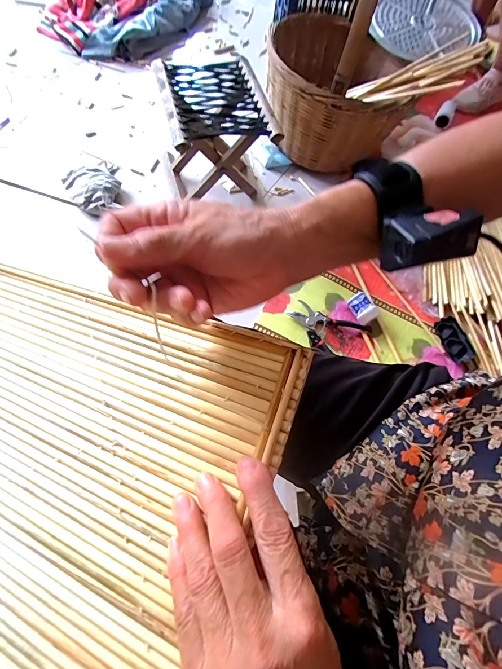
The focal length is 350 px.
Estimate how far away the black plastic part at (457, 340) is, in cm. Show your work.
Edge pixels: (441, 319), (468, 361)
True size: about 11.8 cm
Apparent size = sqrt((468 - 441)^2 + (361 - 319)^2) = 50 px
Distance from the camera = focal length * true size / apparent size = 350 * 11.8 / 50 = 82.6 cm
